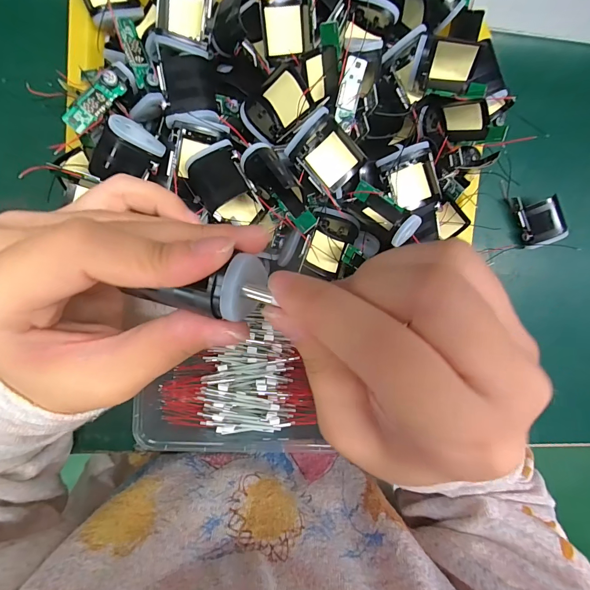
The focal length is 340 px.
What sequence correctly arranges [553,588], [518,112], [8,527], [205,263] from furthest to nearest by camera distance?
1. [518,112]
2. [8,527]
3. [553,588]
4. [205,263]

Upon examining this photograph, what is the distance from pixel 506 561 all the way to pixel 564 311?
30.9 centimetres

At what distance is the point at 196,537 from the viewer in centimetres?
21.6

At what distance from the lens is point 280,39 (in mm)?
231

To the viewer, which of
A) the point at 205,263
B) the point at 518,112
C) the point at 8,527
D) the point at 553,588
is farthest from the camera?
the point at 518,112

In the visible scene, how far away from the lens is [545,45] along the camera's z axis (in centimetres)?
32.4

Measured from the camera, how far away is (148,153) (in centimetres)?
23.0

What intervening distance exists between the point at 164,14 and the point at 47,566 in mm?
344

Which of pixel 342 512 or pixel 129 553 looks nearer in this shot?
pixel 129 553

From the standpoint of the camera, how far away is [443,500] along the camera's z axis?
0.231 m

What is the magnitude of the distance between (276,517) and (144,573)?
7.9 centimetres

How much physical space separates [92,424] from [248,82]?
31.1 centimetres

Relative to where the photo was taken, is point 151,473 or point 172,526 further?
point 151,473

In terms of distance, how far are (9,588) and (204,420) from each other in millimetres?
135

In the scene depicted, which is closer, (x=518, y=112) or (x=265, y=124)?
(x=265, y=124)

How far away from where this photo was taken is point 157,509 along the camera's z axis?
23.0cm

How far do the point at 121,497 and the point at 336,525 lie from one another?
0.148m

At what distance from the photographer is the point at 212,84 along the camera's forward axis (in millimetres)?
240

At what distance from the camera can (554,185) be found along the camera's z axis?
13.39 inches

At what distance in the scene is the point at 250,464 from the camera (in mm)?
266

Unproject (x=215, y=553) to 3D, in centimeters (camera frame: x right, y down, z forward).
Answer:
(-4.9, 15.8, 21.0)

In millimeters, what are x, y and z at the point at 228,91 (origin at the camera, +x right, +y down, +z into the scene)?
(-47, -143, 241)

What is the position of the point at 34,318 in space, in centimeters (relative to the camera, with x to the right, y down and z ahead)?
(-7.4, 0.7, 9.7)
